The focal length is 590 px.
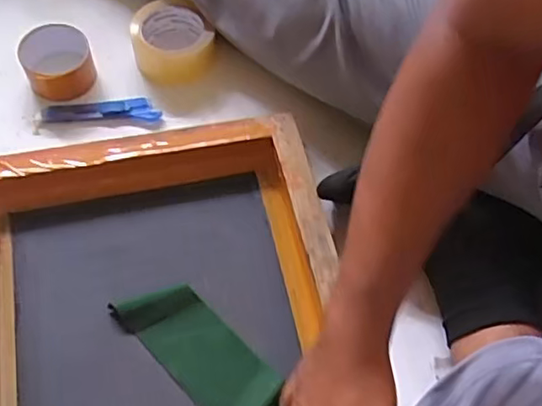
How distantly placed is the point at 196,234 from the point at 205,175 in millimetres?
67

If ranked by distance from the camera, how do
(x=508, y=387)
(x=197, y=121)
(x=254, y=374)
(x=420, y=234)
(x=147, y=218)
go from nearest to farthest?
(x=420, y=234), (x=508, y=387), (x=254, y=374), (x=147, y=218), (x=197, y=121)

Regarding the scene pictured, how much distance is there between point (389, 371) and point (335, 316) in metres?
0.05

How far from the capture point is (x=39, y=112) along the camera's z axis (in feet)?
2.26

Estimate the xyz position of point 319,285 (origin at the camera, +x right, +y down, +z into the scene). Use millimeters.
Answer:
(46, 78, 554)

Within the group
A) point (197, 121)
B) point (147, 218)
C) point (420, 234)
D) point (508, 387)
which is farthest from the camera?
point (197, 121)

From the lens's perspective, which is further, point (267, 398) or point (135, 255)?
point (135, 255)

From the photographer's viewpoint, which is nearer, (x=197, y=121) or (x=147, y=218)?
(x=147, y=218)

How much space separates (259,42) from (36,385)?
412mm

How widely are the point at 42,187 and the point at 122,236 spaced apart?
0.10m

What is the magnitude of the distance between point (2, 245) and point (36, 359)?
0.12m

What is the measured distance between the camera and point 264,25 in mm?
637

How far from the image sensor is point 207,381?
0.54m

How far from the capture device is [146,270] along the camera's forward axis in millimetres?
594

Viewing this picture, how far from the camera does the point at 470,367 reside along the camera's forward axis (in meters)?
0.52

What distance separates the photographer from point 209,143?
2.073ft

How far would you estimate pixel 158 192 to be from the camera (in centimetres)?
62.2

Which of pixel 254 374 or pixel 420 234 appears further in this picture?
pixel 254 374

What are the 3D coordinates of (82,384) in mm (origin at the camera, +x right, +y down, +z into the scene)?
(-172, 166, 536)

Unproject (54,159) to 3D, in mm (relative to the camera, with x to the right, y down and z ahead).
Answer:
(-225, -45, 609)

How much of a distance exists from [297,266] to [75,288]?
21.7 cm

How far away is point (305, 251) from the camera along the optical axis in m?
0.57

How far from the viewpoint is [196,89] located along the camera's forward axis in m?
0.70
